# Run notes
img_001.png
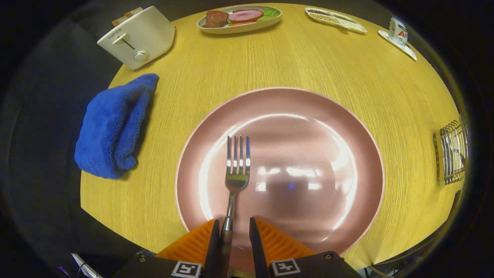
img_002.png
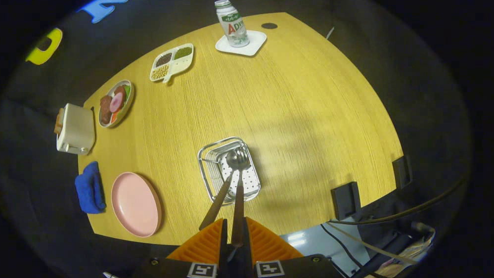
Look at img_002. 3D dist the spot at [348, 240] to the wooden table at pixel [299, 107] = 1.135 m.
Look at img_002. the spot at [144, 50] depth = 0.495 m.
